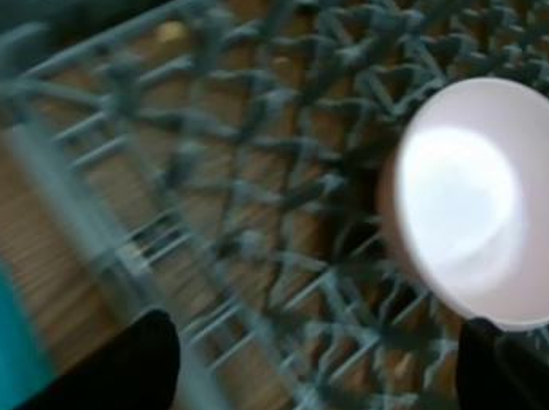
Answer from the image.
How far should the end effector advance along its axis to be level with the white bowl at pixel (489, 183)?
15.6 centimeters.

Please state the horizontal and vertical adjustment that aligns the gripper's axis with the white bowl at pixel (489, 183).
Right 8.5 centimeters, then down 5.6 centimeters.

